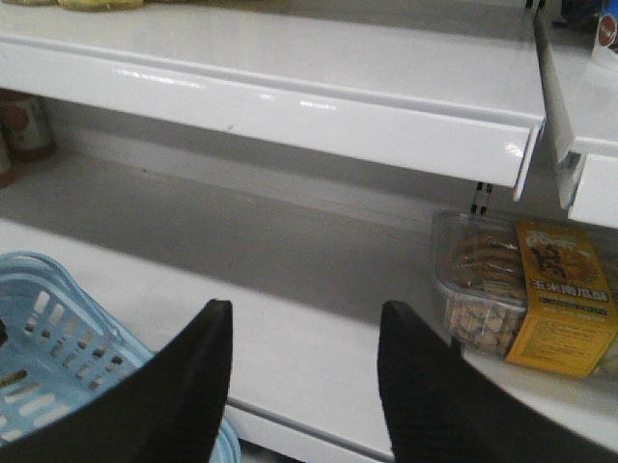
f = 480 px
The distance from the fingertips to the snack box near [479, 282] is 15 inches.
Reaching the basket near [65, 349] means the fingers travel 9 inches to the left, 8 inches down and 11 inches forward.
